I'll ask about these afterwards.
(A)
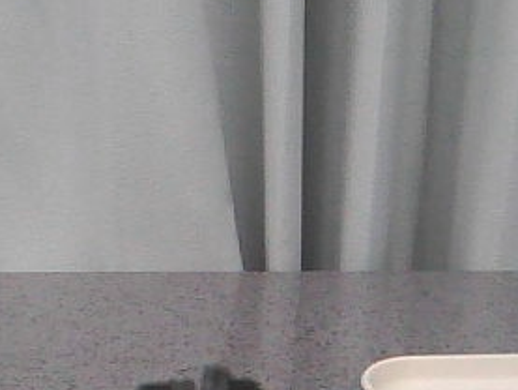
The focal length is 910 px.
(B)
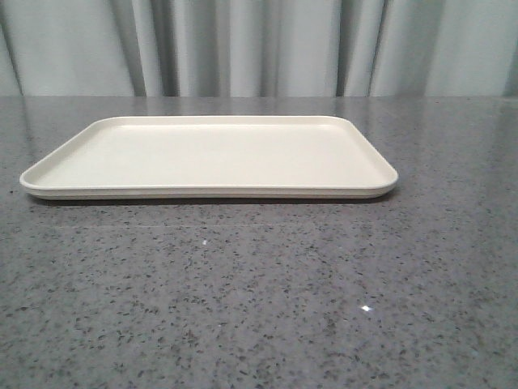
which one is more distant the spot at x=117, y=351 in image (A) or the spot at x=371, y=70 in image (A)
The spot at x=371, y=70 in image (A).
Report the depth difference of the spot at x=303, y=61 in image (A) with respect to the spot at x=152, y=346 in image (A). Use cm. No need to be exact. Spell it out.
Fifteen centimetres.
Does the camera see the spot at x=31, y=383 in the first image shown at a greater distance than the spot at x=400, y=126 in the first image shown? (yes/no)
No.
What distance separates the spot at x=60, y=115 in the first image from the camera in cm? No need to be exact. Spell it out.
Sixty-one centimetres.
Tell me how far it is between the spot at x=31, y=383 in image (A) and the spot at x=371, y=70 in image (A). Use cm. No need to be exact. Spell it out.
Thirty-three centimetres.
